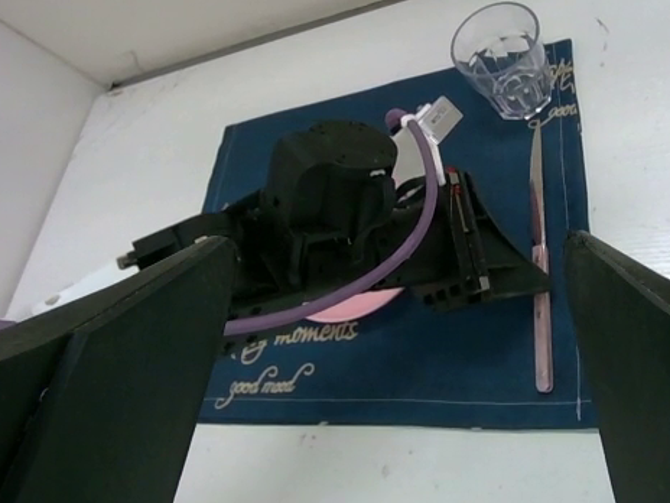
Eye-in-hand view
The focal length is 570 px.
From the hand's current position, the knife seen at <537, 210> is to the right.
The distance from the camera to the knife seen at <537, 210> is 50.9 centimeters.
